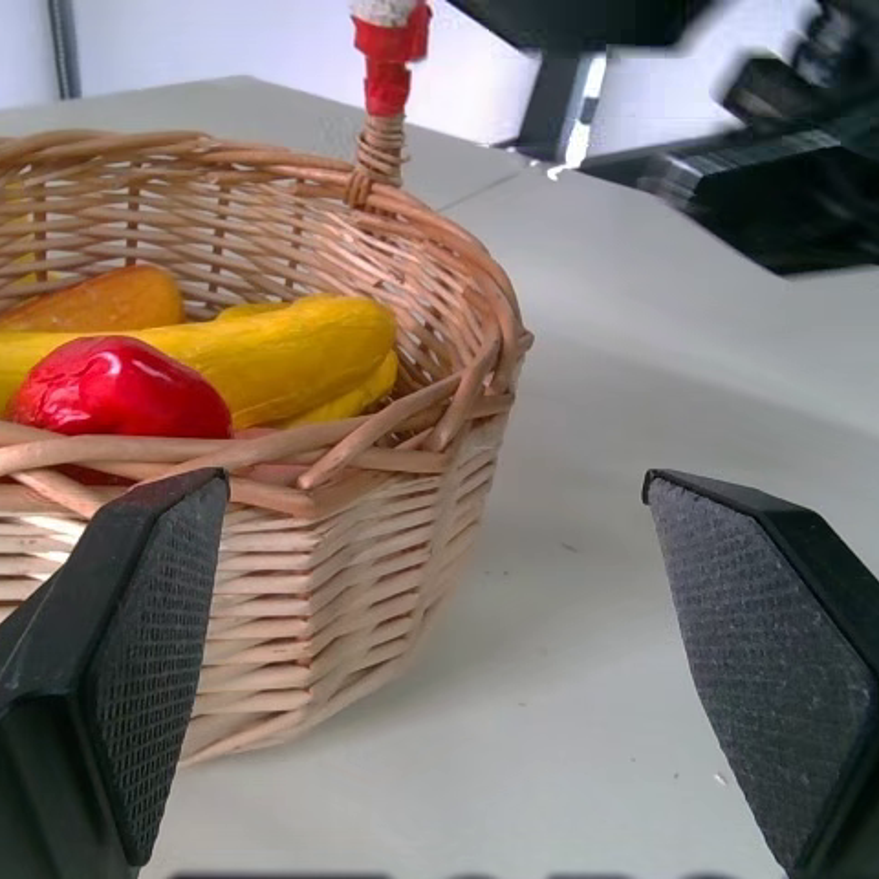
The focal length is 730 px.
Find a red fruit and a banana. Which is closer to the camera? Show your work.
Red fruit: pixel (125, 389), depth ≈ 12.8 cm
Banana: pixel (253, 358), depth ≈ 20.9 cm
Comparison: 12.8 < 20.9
Answer: red fruit
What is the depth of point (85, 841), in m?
0.064
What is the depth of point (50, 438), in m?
0.126
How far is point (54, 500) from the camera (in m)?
0.127
